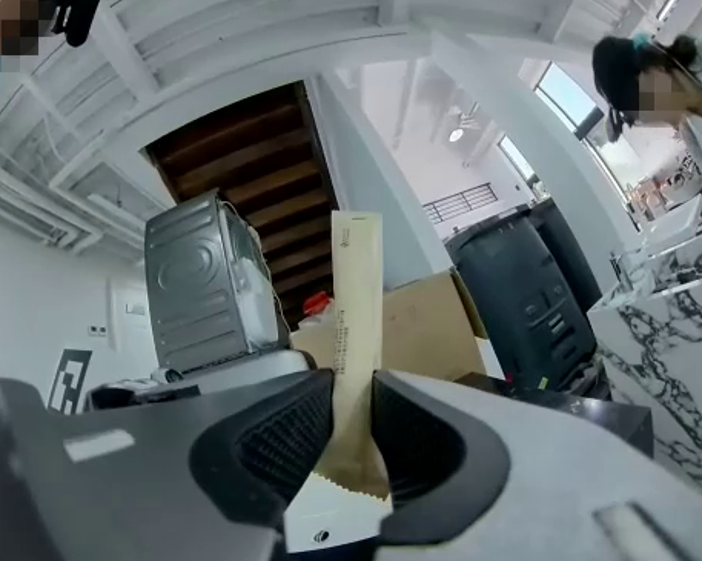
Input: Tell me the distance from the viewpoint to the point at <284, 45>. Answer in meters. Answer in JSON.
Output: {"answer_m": 0.958}
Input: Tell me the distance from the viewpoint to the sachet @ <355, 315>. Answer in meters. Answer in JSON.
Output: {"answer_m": 0.113}
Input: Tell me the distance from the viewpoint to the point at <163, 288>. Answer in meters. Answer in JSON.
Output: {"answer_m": 0.938}
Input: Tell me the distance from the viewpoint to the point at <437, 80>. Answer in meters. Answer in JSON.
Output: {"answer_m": 3.932}
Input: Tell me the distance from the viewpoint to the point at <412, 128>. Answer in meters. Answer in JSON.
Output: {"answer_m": 5.233}
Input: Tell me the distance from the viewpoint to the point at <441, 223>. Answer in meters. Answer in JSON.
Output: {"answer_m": 6.117}
